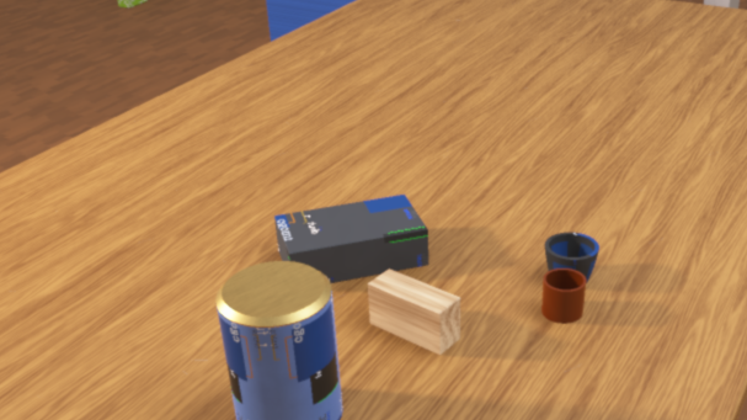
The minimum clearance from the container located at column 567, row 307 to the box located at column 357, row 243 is 12 cm.
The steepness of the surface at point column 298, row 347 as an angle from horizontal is 90 deg.
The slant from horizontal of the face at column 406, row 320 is 90 deg.
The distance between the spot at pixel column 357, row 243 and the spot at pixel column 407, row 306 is 10 cm.
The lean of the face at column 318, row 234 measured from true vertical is 90 deg.
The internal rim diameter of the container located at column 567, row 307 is 3 cm.
